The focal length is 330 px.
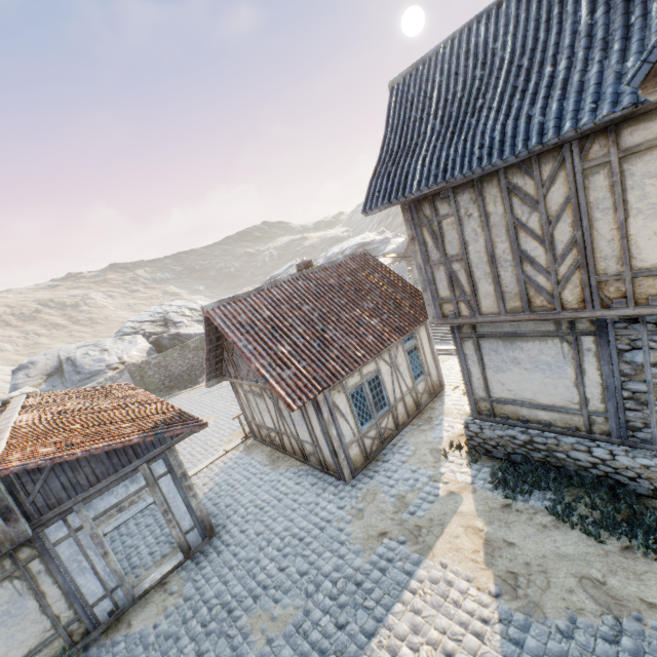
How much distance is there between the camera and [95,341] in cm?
2912

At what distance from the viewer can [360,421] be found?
9992 millimetres

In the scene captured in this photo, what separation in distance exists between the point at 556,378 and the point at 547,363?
0.36 metres

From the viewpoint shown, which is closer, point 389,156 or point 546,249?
point 546,249

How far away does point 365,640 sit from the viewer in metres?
5.70

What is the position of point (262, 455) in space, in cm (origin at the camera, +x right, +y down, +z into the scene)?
(-253, 485, 1256)

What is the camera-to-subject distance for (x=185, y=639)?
671 centimetres

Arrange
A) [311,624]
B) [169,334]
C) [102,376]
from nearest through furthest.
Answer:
1. [311,624]
2. [102,376]
3. [169,334]

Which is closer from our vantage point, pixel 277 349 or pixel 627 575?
pixel 627 575

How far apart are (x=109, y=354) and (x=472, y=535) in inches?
1123

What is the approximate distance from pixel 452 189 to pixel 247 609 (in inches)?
379

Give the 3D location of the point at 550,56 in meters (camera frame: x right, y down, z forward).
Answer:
(3.66, -4.47, 5.40)

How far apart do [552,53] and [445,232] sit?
3173 mm

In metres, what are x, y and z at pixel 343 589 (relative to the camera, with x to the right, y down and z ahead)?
(0.30, 5.30, 6.66)

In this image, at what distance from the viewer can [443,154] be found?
632 centimetres

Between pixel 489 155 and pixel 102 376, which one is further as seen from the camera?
pixel 102 376

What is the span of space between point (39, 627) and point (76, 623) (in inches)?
26.2

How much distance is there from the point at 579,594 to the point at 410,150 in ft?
28.9

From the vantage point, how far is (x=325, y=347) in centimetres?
1009

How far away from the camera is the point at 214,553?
28.3 feet

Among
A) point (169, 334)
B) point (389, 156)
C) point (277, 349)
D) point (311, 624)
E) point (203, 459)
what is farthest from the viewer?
point (169, 334)

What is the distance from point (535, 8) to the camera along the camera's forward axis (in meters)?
5.84

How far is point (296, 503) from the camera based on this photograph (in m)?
9.47
